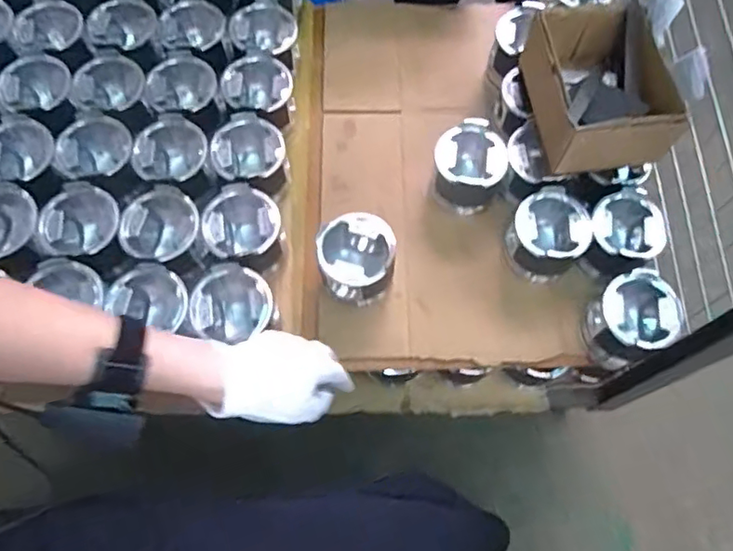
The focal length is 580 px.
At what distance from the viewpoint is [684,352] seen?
638mm

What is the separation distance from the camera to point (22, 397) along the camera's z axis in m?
0.88

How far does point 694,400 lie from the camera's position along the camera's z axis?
102.1cm

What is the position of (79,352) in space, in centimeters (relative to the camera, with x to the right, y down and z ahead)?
(-20.0, 5.4, 41.6)

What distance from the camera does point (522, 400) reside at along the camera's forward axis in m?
0.86

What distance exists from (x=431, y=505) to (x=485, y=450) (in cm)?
58.7

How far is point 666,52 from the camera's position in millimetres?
734

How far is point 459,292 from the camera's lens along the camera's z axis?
0.82 meters

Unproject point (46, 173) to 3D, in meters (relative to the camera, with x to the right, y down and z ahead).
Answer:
(-0.414, -0.132, 0.778)

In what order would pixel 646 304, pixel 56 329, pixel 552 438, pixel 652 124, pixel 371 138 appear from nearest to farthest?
pixel 56 329 < pixel 652 124 < pixel 646 304 < pixel 371 138 < pixel 552 438

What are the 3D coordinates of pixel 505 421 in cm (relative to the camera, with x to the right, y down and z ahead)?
(26.3, 27.5, 107.9)

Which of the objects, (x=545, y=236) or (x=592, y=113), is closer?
(x=592, y=113)

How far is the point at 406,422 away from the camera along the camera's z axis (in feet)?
3.60

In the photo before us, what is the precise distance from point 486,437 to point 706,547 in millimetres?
402

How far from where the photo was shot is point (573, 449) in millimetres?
1042

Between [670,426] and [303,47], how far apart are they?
0.91 m

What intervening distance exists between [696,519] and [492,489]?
34.6 centimetres

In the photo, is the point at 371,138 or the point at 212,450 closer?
the point at 371,138

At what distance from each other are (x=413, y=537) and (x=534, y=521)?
618mm

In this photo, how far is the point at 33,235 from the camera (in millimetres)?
740

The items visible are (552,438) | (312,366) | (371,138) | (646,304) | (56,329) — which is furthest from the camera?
(552,438)

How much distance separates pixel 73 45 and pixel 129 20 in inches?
3.49
